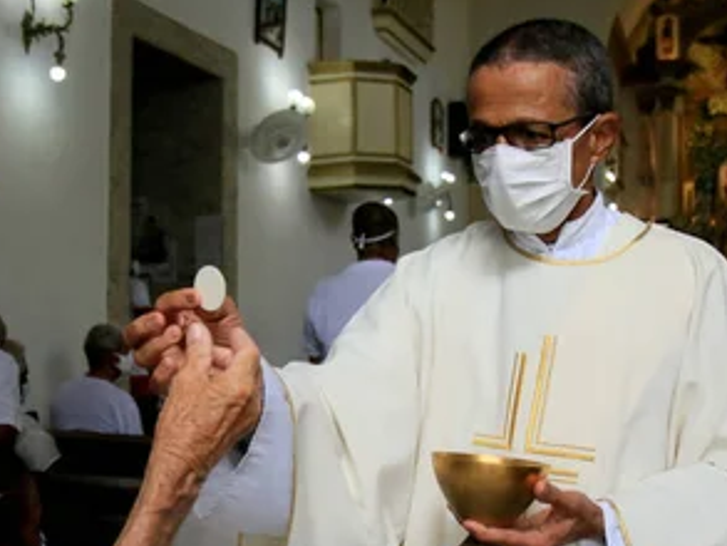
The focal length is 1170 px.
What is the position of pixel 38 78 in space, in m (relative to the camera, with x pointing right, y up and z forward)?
(-1.92, 1.15, 6.96)

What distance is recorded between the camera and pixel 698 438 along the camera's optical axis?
6.43ft

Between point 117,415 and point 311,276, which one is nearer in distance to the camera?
point 117,415

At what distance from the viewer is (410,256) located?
2.26 meters

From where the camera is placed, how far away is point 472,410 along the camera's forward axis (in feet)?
6.78

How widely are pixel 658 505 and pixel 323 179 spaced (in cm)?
926

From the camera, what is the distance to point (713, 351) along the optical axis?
6.55 ft

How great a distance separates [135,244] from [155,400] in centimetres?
185

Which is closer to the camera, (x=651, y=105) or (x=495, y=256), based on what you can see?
(x=495, y=256)

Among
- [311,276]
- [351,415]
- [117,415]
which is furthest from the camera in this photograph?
[311,276]

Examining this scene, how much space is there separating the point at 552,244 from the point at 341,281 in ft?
14.2

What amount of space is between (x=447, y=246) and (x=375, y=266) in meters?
4.09

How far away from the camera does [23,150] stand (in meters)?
6.84

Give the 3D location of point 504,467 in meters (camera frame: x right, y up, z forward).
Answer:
(0.20, -0.28, 1.67)

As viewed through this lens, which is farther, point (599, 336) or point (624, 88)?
point (624, 88)

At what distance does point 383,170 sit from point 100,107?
149 inches

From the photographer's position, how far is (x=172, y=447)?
58.0 inches

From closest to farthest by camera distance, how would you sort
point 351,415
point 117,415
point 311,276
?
point 351,415 < point 117,415 < point 311,276

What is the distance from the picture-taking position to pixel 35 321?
692cm

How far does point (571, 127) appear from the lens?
6.79 feet

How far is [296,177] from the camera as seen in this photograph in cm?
1081

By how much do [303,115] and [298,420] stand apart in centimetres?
850

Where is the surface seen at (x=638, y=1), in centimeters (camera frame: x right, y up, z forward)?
(470, 462, 2030)
